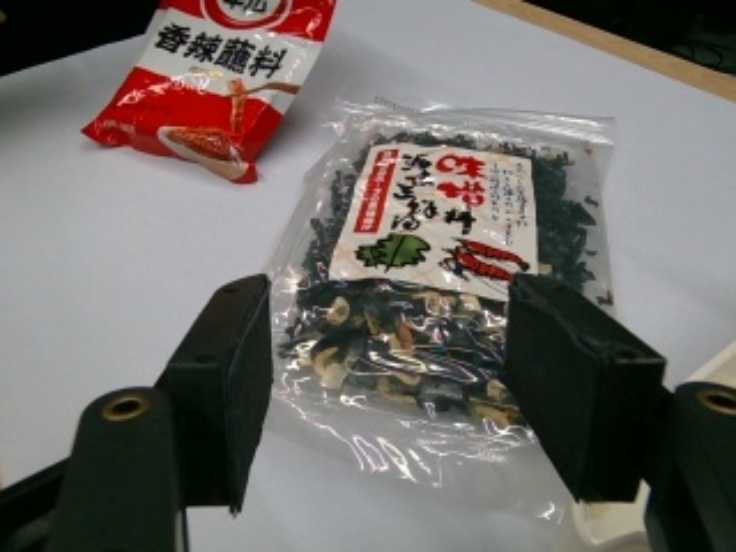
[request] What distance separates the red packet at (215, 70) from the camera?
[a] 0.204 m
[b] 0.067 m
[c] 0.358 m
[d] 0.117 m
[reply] c
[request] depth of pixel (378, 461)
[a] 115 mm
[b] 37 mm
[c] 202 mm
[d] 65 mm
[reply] c
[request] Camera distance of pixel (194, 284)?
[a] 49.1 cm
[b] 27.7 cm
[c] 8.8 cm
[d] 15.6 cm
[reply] b
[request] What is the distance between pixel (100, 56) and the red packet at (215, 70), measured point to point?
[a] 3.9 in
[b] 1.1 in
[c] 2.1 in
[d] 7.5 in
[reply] d
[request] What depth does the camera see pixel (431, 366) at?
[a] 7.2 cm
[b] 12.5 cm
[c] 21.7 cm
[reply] c
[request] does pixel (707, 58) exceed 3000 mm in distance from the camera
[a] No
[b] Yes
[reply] a
